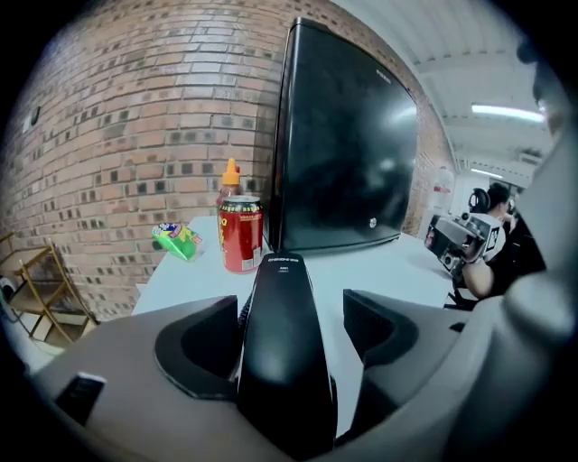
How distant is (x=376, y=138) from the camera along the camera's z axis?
8.70 inches

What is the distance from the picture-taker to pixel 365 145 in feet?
0.72

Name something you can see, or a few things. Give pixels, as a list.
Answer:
- handset (282,344)

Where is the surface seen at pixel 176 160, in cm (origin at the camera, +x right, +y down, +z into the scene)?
(-42.0, -25.5, 38.0)

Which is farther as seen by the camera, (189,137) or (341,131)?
(189,137)

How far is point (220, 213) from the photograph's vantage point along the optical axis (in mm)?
178

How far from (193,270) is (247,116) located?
563mm

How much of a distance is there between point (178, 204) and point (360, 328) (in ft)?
2.05

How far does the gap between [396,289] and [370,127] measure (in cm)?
30.4

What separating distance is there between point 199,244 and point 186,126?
0.45m

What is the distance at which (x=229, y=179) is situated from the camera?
222 millimetres

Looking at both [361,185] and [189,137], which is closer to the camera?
[361,185]

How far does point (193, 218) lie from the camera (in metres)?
0.46

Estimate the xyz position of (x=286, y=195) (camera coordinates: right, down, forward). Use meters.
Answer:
(-0.007, -0.052, 0.201)

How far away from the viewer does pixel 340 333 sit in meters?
0.12

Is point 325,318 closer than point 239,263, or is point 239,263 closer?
point 325,318

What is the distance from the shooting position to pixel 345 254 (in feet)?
0.94

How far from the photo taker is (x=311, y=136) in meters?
0.18
